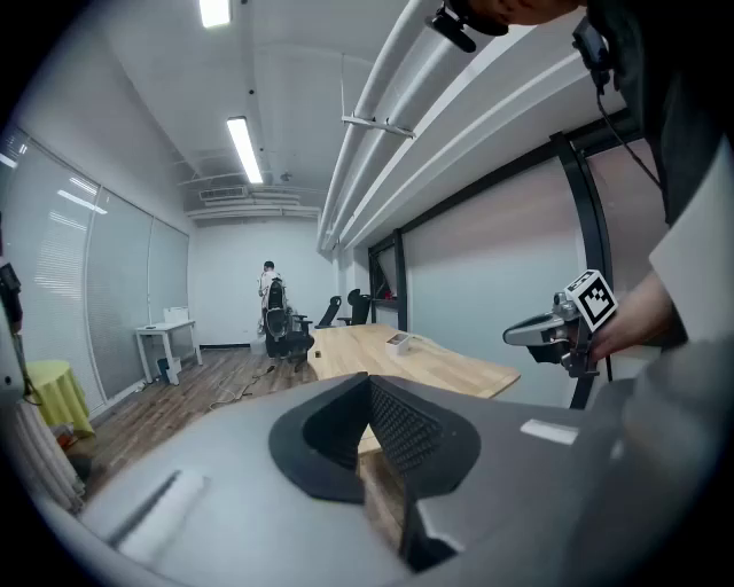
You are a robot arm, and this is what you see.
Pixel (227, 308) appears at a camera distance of 2.98m.
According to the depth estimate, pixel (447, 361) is 0.76m from the camera.
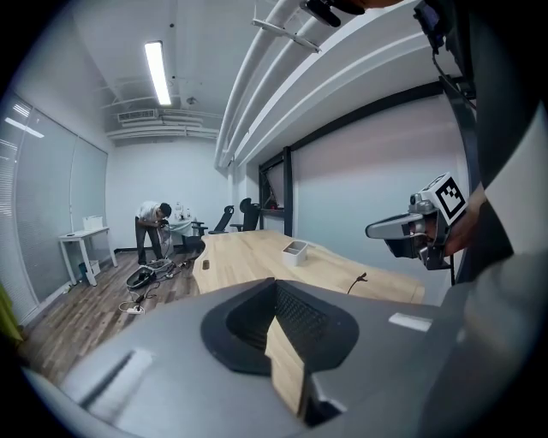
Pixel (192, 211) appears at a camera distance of 2.84m.
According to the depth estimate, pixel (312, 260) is 0.65m from the camera.
